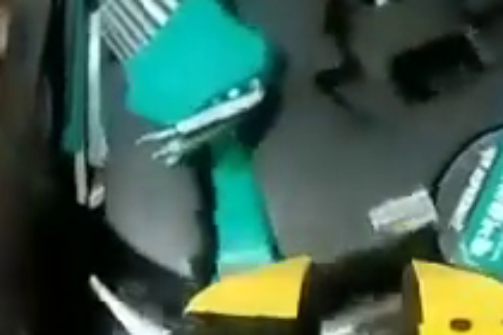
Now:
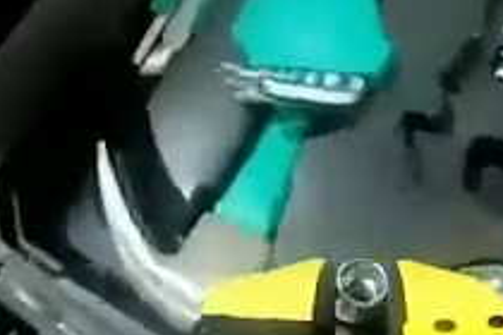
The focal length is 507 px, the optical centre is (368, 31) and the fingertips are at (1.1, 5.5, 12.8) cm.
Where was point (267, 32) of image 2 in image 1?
[158, 93]
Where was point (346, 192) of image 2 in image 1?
[311, 172]
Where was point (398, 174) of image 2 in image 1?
[347, 128]
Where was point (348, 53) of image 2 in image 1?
[234, 65]
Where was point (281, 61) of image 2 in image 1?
[184, 106]
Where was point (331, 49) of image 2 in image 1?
[218, 71]
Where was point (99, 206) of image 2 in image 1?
out of view
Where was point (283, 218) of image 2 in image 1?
[276, 234]
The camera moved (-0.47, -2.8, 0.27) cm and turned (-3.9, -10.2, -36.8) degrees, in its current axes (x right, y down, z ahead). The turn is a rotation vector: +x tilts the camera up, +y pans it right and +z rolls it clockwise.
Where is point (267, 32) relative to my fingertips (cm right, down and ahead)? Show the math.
Match in image 1: (158, 93)
Lens distortion: large, but it has little effect on this depth
Corrected for the turn = (158, 93) rotated by (3.9, 10.2, 36.8) degrees = (266, -45)
Shift in y = -45 - 32 = -77 px
Pixels from centre = -45 - 31 = -76 px
Depth = (focal length · move down - pixels from centre · move ahead) / shift = (507 · (-2.8) - (-76) · 0.27) / (-77) = (-1419.6 - (-20.52)) / (-77) = -1399.08 / (-77) = 18.2 cm
Right of the camera = (x - centre x) · depth / focal length = (267 - 368) · 18.2 / 507 = -3.6 cm
Down from the camera = (y - centre y) · depth / focal length = (32 - 31) · 18.2 / 507 = 0.0 cm
From the fingertips = (right, down, depth) - fingertips = (-3.6, 0.0, 18.2) - (1.1, 5.5, 12.8) = (-4.7, -5.5, 5.4) cm
Is that point where the fingertips would close? no
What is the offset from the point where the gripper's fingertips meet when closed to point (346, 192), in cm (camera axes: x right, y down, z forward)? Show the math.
Match in image 1: (311, 172)
Lens distortion: small
Corrected for the turn = (311, 172) rotated by (3.9, 10.2, 36.8) degrees = (335, 103)
Shift in y = 103 - 192 = -89 px
Pixels from centre = 103 - 31 = 72 px
Depth = (focal length · move down - pixels from centre · move ahead) / shift = (507 · (-2.8) - 72 · 0.27) / (-89) = (-1419.6 - 19.44) / (-89) = -1439.04 / (-89) = 16.2 cm
Right of the camera ≈ -0.7 cm
Down from the camera ≈ 5.4 cm
From the fingertips = (right, down, depth) - fingertips = (-0.7, 5.4, 16.2) - (1.1, 5.5, 12.8) = (-1.8, -0.1, 3.4) cm
Is that point where the fingertips would close? no
